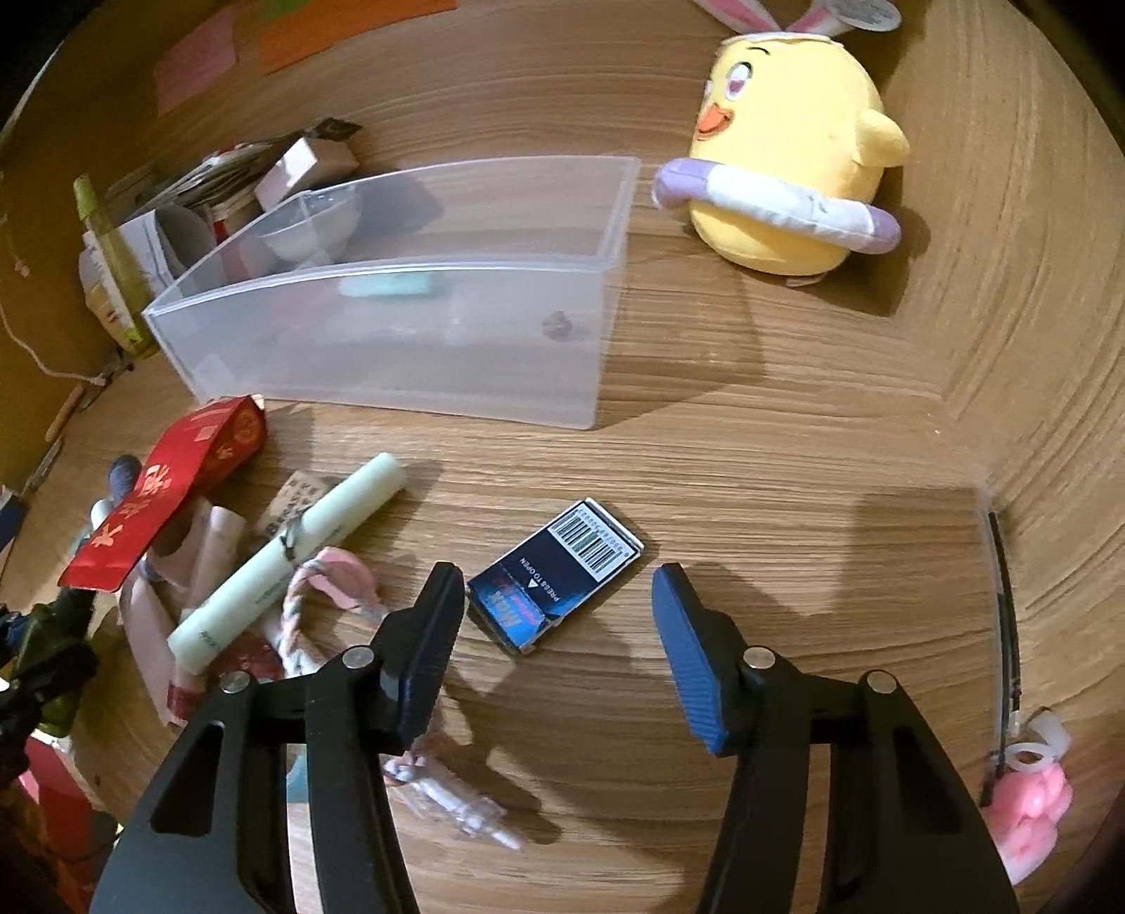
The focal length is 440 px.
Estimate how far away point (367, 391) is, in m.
0.178
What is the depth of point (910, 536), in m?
0.125
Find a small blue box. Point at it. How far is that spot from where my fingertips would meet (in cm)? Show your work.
Where the fingertips would meet: pixel (558, 586), depth ≈ 12.9 cm
Small blue box: pixel (568, 560), depth ≈ 12.7 cm
Forward = object depth - fingertip depth = 12.7 - 12.9 = -0.2 cm
Right of the fingertips ≈ 0.3 cm
Down from the fingertips ≈ -0.9 cm
Distance = √(forward² + right² + down²) = √((-0.2)² + 0.3² + (-0.9)²) = 1.0 cm
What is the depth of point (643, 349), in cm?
20.0
